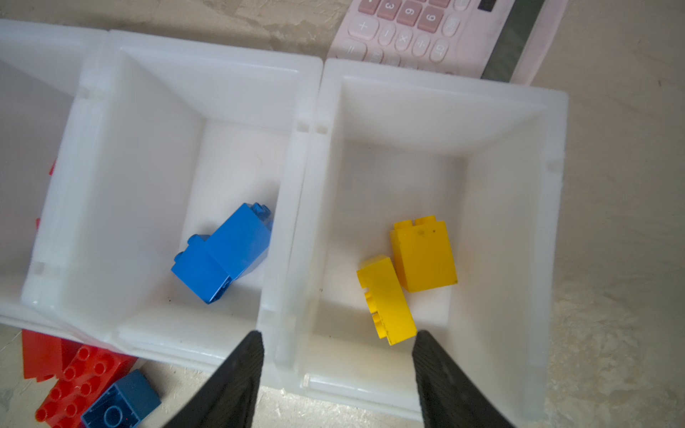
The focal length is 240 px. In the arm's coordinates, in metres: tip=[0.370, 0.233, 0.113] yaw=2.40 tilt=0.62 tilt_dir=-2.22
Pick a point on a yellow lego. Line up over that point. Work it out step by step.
Yellow lego: pixel (386, 302)
Spot straight below the gripper: (344, 299)
Error right in the picture: about 0.029 m
Error up in the picture: about 0.004 m
Picture right, in the arm's axes = (cos(yaw), sin(yaw)) = (cos(2.40), sin(2.40)) = (-0.737, 0.675)
Picture up, in the arm's axes = (-sin(yaw), cos(yaw)) = (-0.675, -0.737)
Move = error right * picture right + error up * picture up = 0.029 * (-0.737, 0.675) + 0.004 * (-0.675, -0.737) = (-0.024, 0.017) m
Goal = tip + move = (0.370, 0.233) + (-0.024, 0.017) = (0.346, 0.250) m
Length of the move = sqrt((-0.024)^2 + 0.017^2) = 0.029 m
Lined up before moving (within 0.02 m)? 0.029 >= 0.02, so no
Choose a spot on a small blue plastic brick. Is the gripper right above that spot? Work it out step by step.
Small blue plastic brick: pixel (129, 398)
Spot straight below the gripper: (344, 299)
Error right in the picture: about -0.151 m
Error up in the picture: about -0.063 m
Picture right, in the arm's axes = (cos(yaw), sin(yaw)) = (cos(2.40), sin(2.40)) = (-0.737, 0.675)
Picture up, in the arm's axes = (-sin(yaw), cos(yaw)) = (-0.675, -0.737)
Move = error right * picture right + error up * picture up = -0.151 * (-0.737, 0.675) + (-0.063) * (-0.675, -0.737) = (0.154, -0.055) m
Goal = tip + move = (0.370, 0.233) + (0.154, -0.055) = (0.524, 0.178) m
Length of the move = sqrt(0.154^2 + (-0.055)^2) = 0.164 m
Lined up (within 0.02 m)? 0.164 >= 0.02, so no
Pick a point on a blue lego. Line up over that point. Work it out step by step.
Blue lego: pixel (222, 256)
Spot straight below the gripper: (344, 299)
Error right in the picture: about -0.080 m
Error up in the picture: about 0.031 m
Picture right, in the arm's axes = (cos(yaw), sin(yaw)) = (cos(2.40), sin(2.40)) = (-0.737, 0.675)
Picture up, in the arm's axes = (-sin(yaw), cos(yaw)) = (-0.675, -0.737)
Move = error right * picture right + error up * picture up = -0.080 * (-0.737, 0.675) + 0.031 * (-0.675, -0.737) = (0.038, -0.077) m
Goal = tip + move = (0.370, 0.233) + (0.038, -0.077) = (0.408, 0.156) m
Length of the move = sqrt(0.038^2 + (-0.077)^2) = 0.086 m
Lined up before moving (within 0.02 m)? 0.086 >= 0.02, so no
